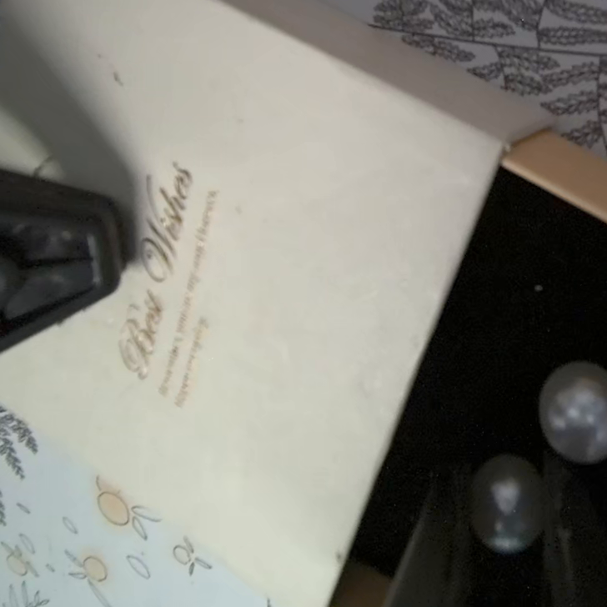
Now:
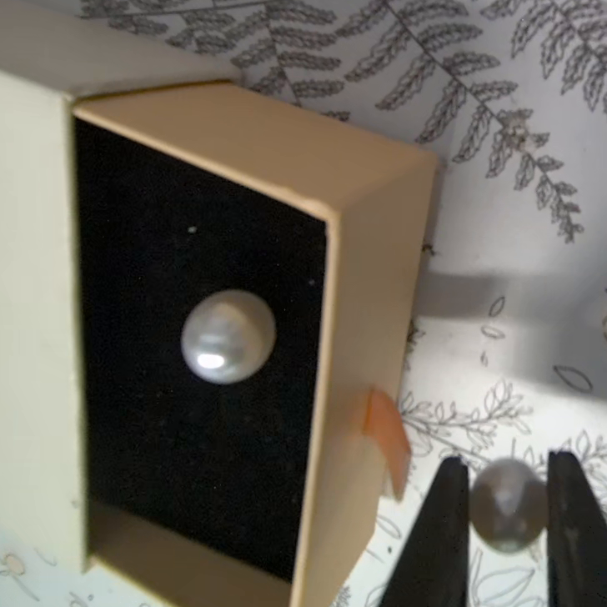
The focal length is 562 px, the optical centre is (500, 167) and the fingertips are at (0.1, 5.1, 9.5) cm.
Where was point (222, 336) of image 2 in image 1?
[588, 415]
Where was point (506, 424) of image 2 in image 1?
out of view
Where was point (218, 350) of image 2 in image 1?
[582, 429]
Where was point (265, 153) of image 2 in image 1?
out of view
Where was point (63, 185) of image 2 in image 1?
[460, 231]
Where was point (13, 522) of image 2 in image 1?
[248, 563]
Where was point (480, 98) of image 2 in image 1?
out of view
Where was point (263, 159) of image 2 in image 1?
out of view
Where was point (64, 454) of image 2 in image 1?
[342, 505]
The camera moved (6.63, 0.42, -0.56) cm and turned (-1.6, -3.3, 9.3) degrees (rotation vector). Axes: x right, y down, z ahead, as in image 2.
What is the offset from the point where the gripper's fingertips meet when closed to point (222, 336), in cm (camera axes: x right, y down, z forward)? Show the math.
In image 1: (588, 415)
Lens distortion: small
Corrected for the turn = (588, 415) rotated by (1.6, 3.3, -9.3) degrees = (658, 380)
Shift in x = 658 - 222 = 436 px
Pixels from centre = 658 - 500 = 158 px
Depth = (focal length * move right - pixels from centre * move ahead) / shift = (562 * 6.63 - 158 * (-0.56)) / 436 = (3726.06 - (-88.48)) / 436 = 3814.54 / 436 = 8.7 cm
Right of the camera = (x - centre x) * depth / focal length = (222 - 500) * 8.7 / 562 = -4.3 cm
Down from the camera = (y - centre y) * depth / focal length = (336 - 167) * 8.7 / 562 = 2.6 cm
From the fingertips = (right, down, depth) - fingertips = (-4.3, 2.6, 8.7) - (0.1, 5.1, 9.5) = (-4.4, -2.5, -0.8) cm
If I closed now, would that point be between the fingertips? no
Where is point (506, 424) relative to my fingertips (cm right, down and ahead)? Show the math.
In image 1: out of view, so can't triangulate
Estimated depth ~ 11.6 cm
Right of the camera ~ 0.1 cm
Down from the camera ~ 5.0 cm
From the fingertips = (right, down, depth) - fingertips = (0.1, 5.0, 11.6) - (0.1, 5.1, 9.5) = (0.0, -0.1, 2.1) cm
If I closed now, would that point be between the fingertips? no
